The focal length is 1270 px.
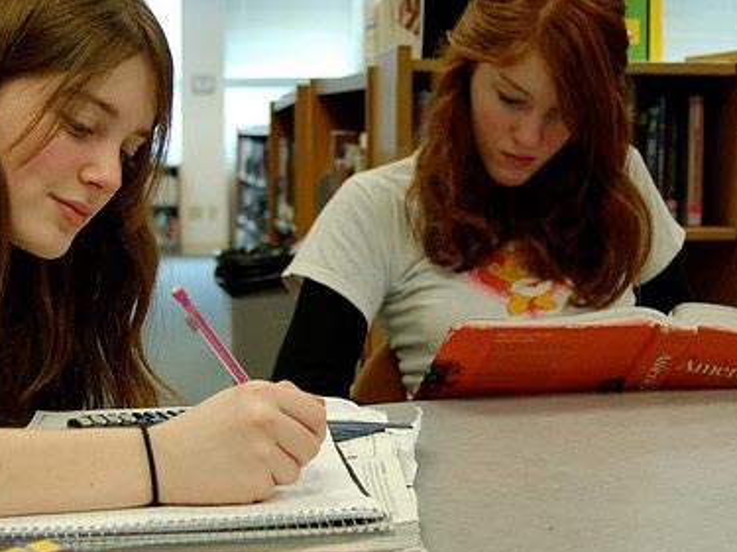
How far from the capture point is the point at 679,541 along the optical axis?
0.77 metres

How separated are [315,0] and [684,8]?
3.30m

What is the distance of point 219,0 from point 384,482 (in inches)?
411

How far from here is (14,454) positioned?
29.3 inches

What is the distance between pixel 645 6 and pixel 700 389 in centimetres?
135

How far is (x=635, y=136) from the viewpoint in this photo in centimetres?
233

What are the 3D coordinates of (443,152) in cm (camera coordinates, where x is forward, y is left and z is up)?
(166, -10, 16)

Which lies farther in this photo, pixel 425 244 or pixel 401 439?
pixel 425 244

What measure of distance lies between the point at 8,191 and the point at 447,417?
1.42ft

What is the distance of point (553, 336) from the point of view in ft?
3.87

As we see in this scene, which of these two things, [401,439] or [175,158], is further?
[175,158]

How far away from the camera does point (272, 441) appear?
79 centimetres

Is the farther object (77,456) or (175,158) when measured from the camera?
(175,158)

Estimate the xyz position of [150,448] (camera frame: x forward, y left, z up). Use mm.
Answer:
(775, 132, -105)

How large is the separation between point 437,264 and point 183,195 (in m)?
9.60

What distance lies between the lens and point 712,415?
3.83 ft

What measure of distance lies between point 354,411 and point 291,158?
2771mm

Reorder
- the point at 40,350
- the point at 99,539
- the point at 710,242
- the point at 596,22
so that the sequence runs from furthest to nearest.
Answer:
1. the point at 710,242
2. the point at 596,22
3. the point at 40,350
4. the point at 99,539

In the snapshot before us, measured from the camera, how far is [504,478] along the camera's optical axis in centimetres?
93

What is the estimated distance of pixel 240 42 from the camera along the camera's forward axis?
1117 centimetres

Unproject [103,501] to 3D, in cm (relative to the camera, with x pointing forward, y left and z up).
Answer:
(75, 16, -13)

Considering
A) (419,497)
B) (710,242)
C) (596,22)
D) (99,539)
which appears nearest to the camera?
(99,539)

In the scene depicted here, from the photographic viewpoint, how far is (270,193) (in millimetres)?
4595
